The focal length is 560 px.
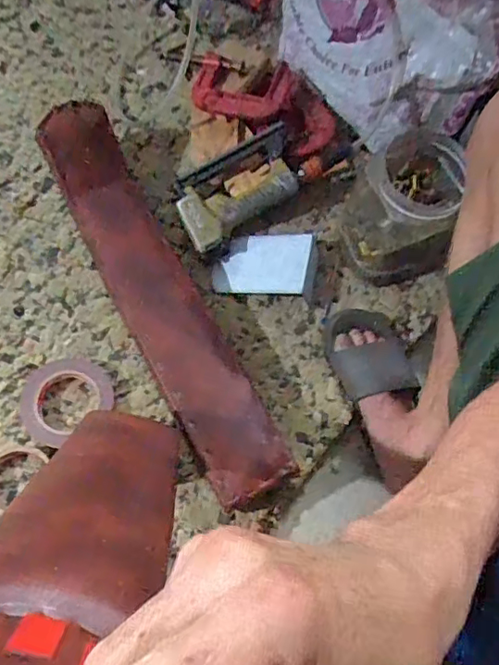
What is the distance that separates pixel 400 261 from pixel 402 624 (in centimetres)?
64.4

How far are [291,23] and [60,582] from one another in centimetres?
82.3

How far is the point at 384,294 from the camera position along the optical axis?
0.80 metres

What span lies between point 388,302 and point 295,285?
133mm

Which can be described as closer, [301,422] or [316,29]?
[301,422]

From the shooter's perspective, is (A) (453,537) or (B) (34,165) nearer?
(A) (453,537)

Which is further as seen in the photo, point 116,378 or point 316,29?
point 316,29

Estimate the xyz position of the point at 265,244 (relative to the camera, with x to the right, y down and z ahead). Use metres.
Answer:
(0.022, -0.125, 0.803)

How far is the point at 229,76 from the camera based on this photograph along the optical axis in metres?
0.87

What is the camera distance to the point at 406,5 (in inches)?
27.67

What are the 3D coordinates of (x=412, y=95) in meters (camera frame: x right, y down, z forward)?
(0.221, -0.321, 0.784)

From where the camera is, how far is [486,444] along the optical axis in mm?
286

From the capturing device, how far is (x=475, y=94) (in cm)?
77.1

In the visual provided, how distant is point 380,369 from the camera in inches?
30.04

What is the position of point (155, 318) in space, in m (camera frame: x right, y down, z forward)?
(-0.122, -0.018, 0.720)

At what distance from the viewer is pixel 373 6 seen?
29.02 inches

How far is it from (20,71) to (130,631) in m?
1.00

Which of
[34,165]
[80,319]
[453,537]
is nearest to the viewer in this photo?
[453,537]

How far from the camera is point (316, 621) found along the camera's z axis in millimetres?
152

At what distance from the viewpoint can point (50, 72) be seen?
931mm

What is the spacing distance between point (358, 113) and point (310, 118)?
85 mm

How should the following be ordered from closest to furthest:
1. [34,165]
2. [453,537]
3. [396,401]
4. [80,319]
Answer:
[453,537] → [396,401] → [80,319] → [34,165]

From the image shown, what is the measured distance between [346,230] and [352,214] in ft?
0.10
